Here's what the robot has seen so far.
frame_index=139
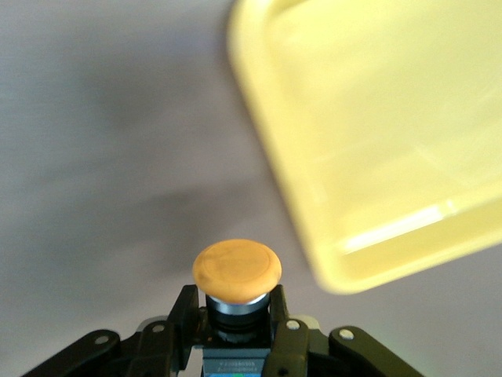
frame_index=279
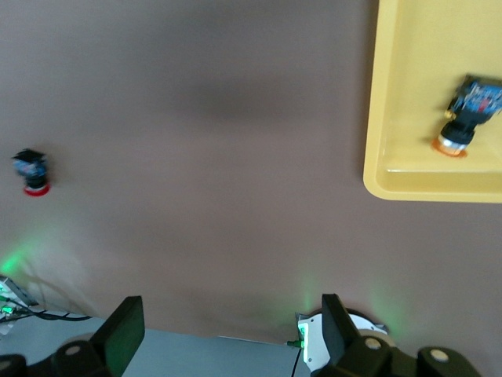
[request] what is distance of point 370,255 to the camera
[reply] 0.500 m
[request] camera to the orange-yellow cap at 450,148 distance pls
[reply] 0.316 m
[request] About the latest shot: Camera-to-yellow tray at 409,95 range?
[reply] 0.319 m
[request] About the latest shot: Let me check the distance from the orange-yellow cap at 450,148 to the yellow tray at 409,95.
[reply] 0.070 m
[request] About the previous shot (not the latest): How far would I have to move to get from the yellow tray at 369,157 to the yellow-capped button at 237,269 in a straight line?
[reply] 0.161 m
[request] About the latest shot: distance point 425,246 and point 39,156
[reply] 0.628 m
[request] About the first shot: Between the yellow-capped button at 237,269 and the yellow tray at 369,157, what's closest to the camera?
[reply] the yellow-capped button
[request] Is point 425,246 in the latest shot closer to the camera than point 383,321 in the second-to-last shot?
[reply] no
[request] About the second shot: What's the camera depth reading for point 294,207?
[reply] 0.460 m
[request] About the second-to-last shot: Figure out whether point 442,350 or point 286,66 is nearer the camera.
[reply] point 286,66
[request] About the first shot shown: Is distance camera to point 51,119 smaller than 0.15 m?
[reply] no
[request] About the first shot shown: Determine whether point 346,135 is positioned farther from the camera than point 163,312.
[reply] no
